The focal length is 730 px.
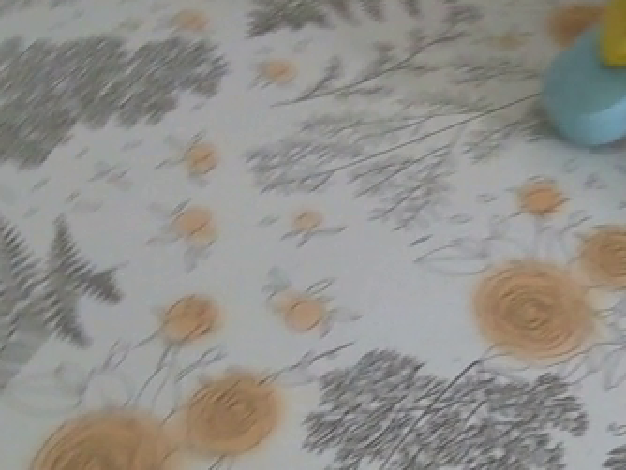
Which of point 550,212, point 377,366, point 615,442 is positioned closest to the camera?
point 615,442

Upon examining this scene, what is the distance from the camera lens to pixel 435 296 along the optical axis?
25.0cm

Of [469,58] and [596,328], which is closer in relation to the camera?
[596,328]

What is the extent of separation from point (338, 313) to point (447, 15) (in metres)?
0.185

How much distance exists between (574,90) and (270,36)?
0.476ft

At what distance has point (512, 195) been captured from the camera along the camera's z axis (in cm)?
28.0

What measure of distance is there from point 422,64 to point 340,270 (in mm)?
125

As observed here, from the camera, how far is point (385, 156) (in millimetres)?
298

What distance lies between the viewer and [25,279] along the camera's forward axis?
0.265m

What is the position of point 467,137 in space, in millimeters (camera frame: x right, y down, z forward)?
(65, -40, 303)

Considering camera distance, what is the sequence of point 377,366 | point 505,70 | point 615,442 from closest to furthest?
point 615,442
point 377,366
point 505,70

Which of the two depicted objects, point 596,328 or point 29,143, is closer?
point 596,328

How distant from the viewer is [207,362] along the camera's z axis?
23.8 centimetres

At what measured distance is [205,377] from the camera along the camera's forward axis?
0.234m

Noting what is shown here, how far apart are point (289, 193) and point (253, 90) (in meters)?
0.065

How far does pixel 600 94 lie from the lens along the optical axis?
27.8cm

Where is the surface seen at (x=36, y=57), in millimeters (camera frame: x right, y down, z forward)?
(-125, -80, 352)

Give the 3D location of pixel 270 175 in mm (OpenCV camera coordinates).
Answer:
(-16, -23, 294)

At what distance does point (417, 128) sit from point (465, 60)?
53 millimetres

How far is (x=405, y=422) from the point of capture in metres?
0.219

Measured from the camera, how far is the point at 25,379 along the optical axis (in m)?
0.238

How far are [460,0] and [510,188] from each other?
0.132 metres

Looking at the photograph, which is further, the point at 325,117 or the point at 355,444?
the point at 325,117
